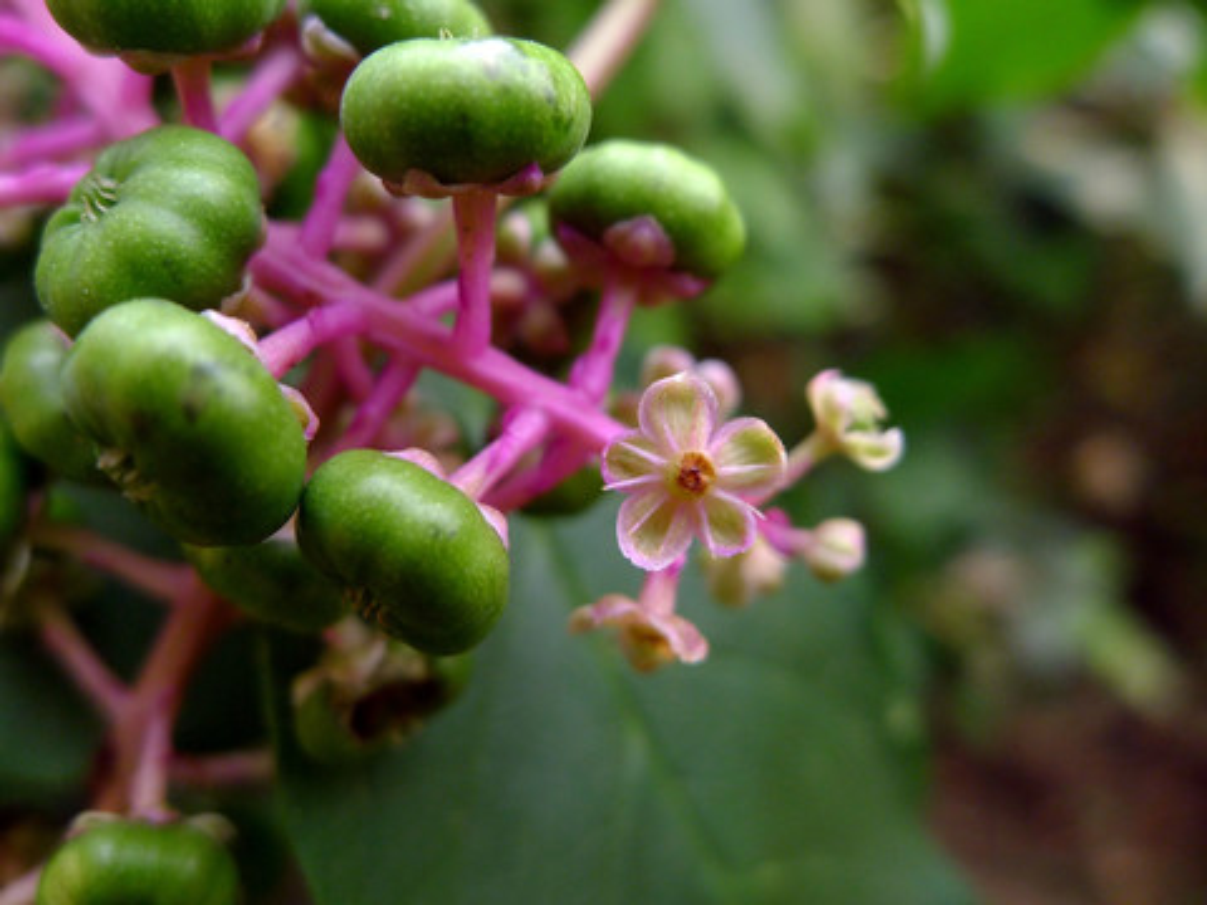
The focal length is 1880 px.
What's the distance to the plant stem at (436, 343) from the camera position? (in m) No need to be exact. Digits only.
0.07

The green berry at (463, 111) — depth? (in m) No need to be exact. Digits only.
0.06

